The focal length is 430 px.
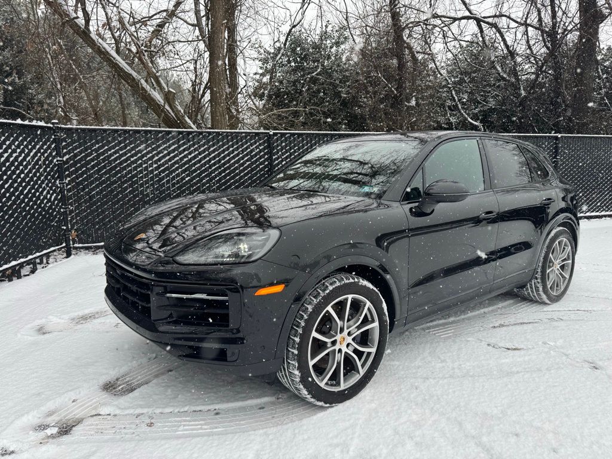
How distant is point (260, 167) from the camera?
7.24 meters

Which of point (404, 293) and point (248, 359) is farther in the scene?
point (404, 293)

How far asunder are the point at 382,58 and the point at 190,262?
11.6 m

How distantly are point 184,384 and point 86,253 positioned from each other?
4.23 m

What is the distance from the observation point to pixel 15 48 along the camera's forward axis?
19406 millimetres

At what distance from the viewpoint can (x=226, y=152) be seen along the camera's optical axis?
6953mm

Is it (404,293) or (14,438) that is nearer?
(14,438)

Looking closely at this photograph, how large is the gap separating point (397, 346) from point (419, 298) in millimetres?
553

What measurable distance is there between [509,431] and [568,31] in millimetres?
13340

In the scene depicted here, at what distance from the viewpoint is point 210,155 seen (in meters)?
6.86

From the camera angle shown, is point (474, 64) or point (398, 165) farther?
point (474, 64)

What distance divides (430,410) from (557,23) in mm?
13779

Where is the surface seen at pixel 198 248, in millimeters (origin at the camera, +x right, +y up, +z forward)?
(-583, -102, 2342)

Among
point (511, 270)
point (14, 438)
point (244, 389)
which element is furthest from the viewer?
point (511, 270)

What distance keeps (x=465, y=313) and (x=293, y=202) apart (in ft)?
7.02

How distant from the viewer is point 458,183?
2.92 m

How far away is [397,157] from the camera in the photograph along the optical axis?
3.14 m

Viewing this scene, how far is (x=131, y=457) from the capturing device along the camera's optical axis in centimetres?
207

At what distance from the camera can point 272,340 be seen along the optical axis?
7.39 feet

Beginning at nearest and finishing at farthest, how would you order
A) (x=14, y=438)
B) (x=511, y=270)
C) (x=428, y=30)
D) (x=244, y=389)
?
(x=14, y=438)
(x=244, y=389)
(x=511, y=270)
(x=428, y=30)

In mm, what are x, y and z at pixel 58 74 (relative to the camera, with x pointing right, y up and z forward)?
(-6853, 4290, 11984)

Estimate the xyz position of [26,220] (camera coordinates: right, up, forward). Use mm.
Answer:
(-3290, 109, 5102)

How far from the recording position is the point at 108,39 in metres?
9.85
